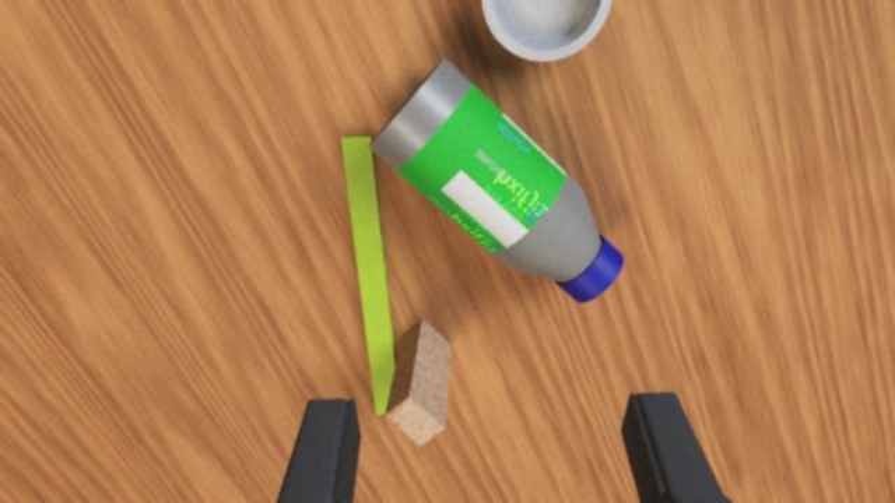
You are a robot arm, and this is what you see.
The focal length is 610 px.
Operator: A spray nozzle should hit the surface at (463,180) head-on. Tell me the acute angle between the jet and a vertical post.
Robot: 7°
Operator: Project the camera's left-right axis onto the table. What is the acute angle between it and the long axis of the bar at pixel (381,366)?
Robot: 87°
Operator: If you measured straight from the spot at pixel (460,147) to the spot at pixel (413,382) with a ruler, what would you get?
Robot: 4.1 inches
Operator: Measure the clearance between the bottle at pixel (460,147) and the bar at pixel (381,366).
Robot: 0.4 inches
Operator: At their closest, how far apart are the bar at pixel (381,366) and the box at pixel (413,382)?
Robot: 0.2 inches
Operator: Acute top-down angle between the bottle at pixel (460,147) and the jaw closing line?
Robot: 44°
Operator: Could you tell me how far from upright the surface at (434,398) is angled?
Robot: 0°
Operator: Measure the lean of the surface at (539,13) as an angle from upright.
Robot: 90°
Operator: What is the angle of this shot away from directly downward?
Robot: 24°
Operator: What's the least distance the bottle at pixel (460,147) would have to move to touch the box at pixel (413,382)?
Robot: 2.3 inches
